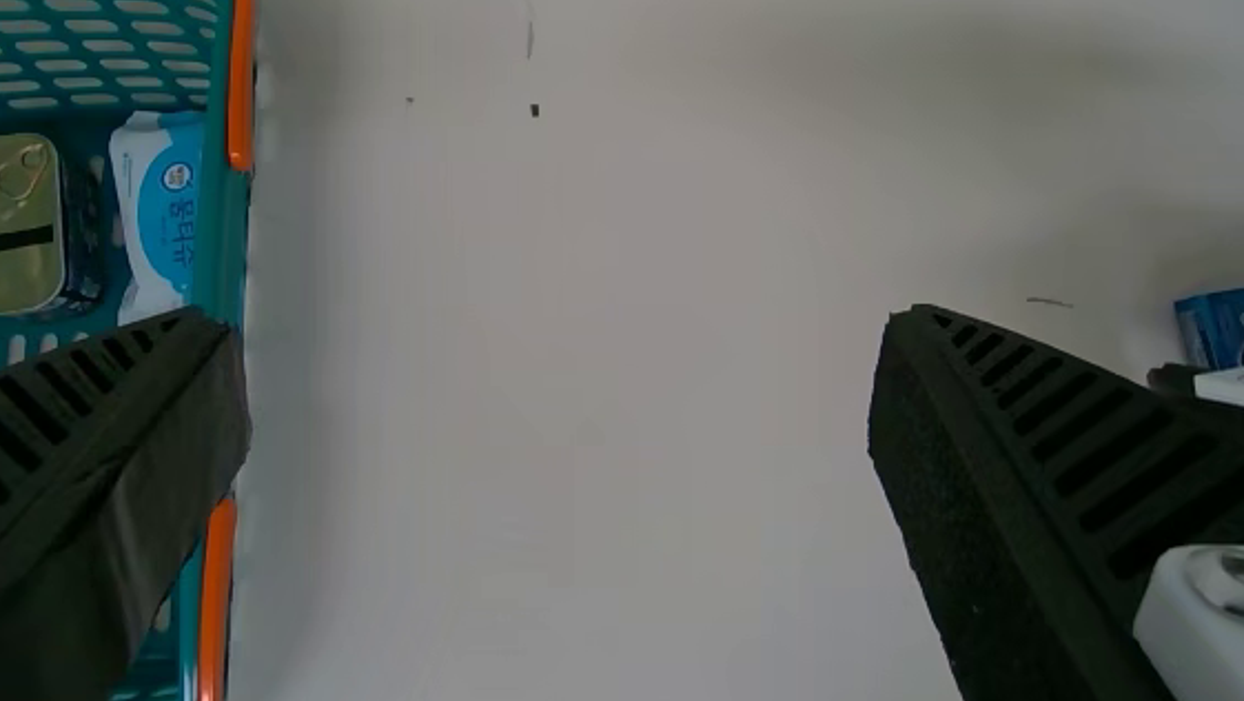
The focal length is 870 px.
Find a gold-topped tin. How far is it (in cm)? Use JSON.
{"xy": [9, 214], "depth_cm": 46.9}
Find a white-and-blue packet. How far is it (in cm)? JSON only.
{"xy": [160, 202], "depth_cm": 47.3}
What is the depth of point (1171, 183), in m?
0.42
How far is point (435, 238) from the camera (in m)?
0.39
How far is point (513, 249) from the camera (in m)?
0.39
